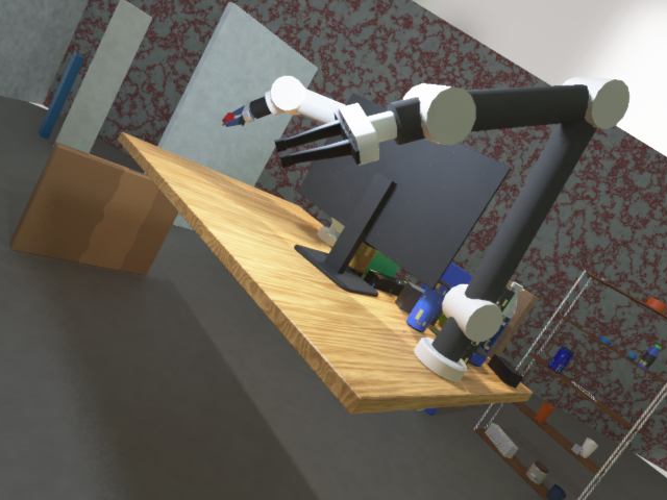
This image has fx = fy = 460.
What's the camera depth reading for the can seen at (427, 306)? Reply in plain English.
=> About 43.2 in.
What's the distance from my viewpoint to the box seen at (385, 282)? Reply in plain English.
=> Roughly 51.2 in from the viewpoint.
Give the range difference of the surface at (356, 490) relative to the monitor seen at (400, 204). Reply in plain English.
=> 23.0 in more distance.
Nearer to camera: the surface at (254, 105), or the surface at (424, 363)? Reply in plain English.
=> The surface at (424, 363), by the look of it.
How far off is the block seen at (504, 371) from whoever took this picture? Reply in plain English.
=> Approximately 44.0 in.
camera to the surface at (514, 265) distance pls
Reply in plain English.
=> Around 33.9 in.
